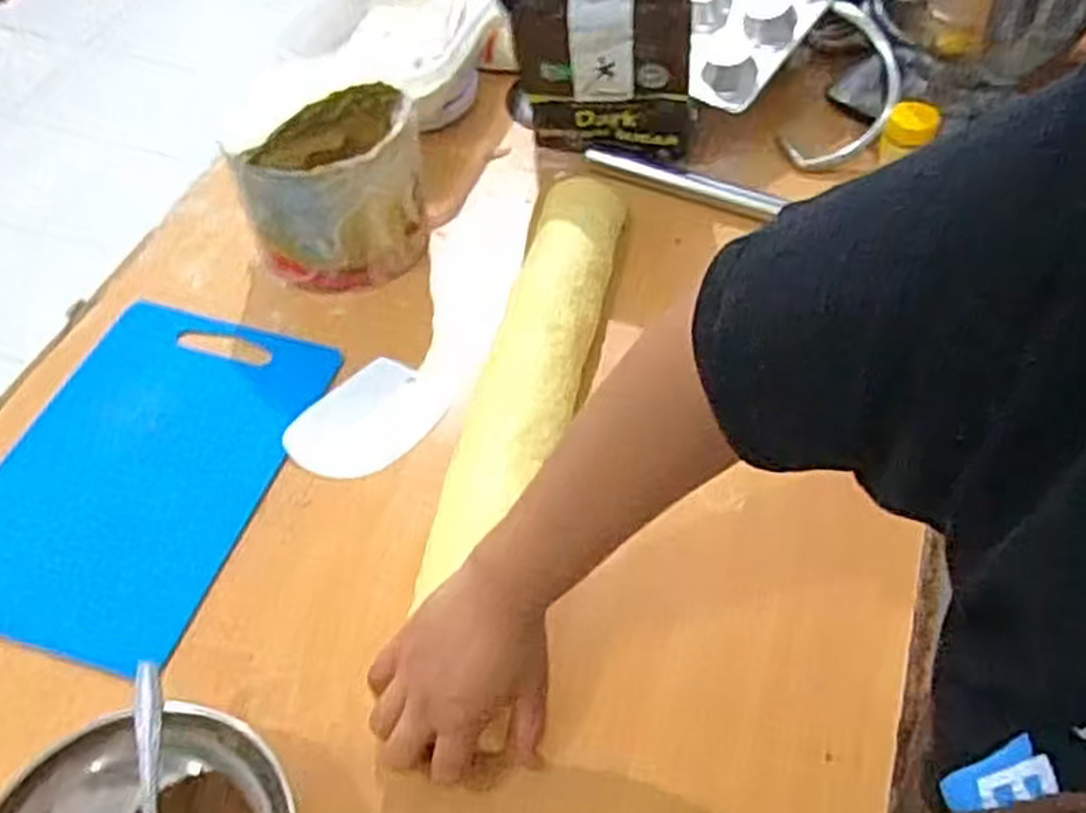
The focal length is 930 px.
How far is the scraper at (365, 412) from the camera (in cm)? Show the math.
Opposite edges: (298, 468), (421, 374)
True size ≈ 12.2 cm
Apparent size = √((421 - 298)² + (468 - 374)²) = 155 px
Distance from the camera = focal length × true size / apparent size = 930 × 12.2 / 155 = 73.2 cm
